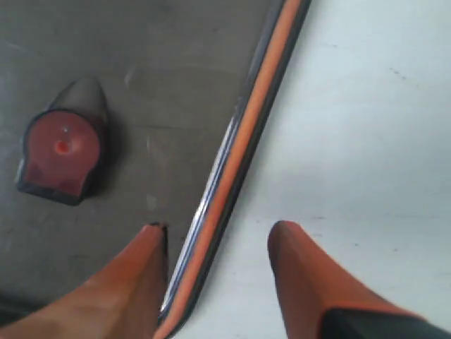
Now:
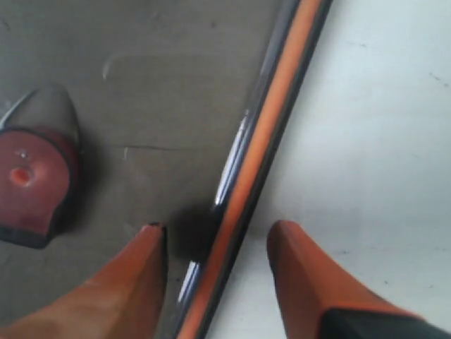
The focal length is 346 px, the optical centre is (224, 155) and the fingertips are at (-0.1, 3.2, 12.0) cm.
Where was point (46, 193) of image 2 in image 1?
[82, 160]
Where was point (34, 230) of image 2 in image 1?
[70, 192]
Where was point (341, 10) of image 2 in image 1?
[316, 17]
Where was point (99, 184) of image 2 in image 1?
[123, 156]
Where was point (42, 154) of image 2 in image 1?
[79, 130]
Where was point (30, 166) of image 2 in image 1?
[70, 139]
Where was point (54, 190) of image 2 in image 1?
[87, 159]
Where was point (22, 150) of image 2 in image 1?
[65, 126]
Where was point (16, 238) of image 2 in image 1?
[56, 196]
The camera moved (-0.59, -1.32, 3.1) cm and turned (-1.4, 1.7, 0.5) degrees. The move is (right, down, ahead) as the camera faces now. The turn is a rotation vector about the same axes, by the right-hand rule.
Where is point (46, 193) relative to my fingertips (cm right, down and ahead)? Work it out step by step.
Same point in image 1: (82, 160)
Lens distortion: small
Without the rotation = (82, 160) rotated by (1.4, -1.7, -0.5) degrees = (70, 153)
Shift in y = 153 - 193 = -40 px
Pixels from centre = 153 - 155 = -2 px
Depth = (focal length * move down - pixels from centre * move ahead) / shift = (346 * (-1.32) - (-2) * 3.1) / (-40) = (-456.72 - (-6.2)) / (-40) = -450.52 / (-40) = 11.3 cm
Right of the camera = (x - centre x) * depth / focal length = (46 - 224) * 11.3 / 346 = -5.8 cm
Down from the camera = (y - centre y) * depth / focal length = (193 - 155) * 11.3 / 346 = 1.2 cm
Offset = (right, down, depth) - fingertips = (-5.8, 1.2, 11.3) - (-0.1, 3.2, 12.0) = (-5.7, -2.0, -0.7) cm
Between the fingers? no
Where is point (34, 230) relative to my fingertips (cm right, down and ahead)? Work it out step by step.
Same point in image 1: (70, 192)
Lens distortion: small
Without the rotation = (70, 192) rotated by (1.4, -1.7, -0.5) degrees = (58, 185)
Shift in y = 185 - 230 = -45 px
Pixels from centre = 185 - 155 = 30 px
Depth = (focal length * move down - pixels from centre * move ahead) / shift = (346 * (-1.32) - 30 * 3.1) / (-45) = (-456.72 - 93) / (-45) = -549.72 / (-45) = 12.2 cm
Right of the camera = (x - centre x) * depth / focal length = (34 - 224) * 12.2 / 346 = -6.7 cm
Down from the camera = (y - centre y) * depth / focal length = (230 - 155) * 12.2 / 346 = 2.6 cm
Offset = (right, down, depth) - fingertips = (-6.7, 2.6, 12.2) - (-0.1, 3.2, 12.0) = (-6.6, -0.6, 0.2) cm
Between the fingers? no
